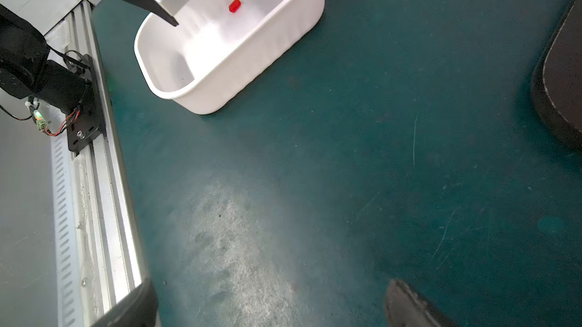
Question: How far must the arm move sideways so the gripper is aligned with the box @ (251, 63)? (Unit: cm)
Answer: 1.9 centimetres to the left.

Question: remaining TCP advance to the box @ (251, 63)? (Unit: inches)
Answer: Approximately 9.5 inches.

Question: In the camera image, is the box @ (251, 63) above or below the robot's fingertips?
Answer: Above.

